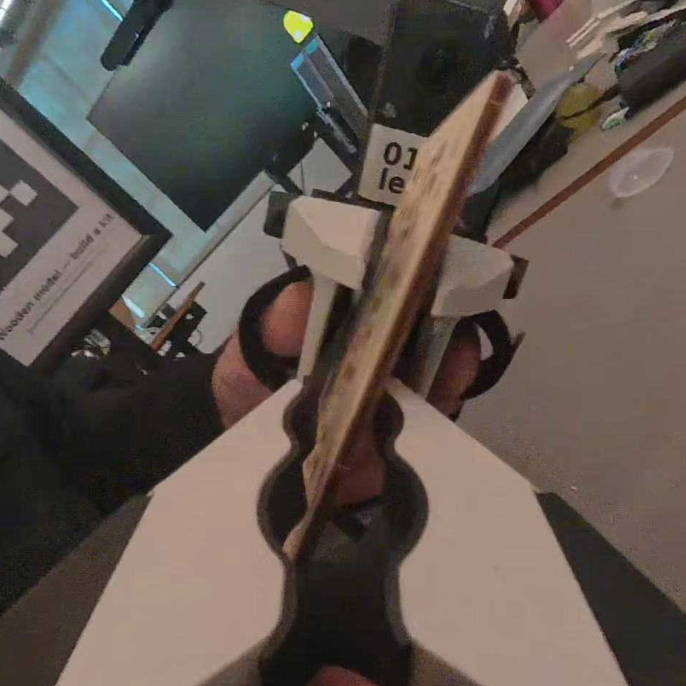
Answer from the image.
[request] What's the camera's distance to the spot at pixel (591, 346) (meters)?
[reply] 0.365 meters
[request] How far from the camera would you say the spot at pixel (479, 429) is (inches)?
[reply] 15.1 inches
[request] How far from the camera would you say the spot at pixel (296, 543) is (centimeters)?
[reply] 12.7 centimeters
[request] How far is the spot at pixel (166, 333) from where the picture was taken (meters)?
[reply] 2.937 meters
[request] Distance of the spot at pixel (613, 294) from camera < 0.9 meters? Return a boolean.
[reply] true
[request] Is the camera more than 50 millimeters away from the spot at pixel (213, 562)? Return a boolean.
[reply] true
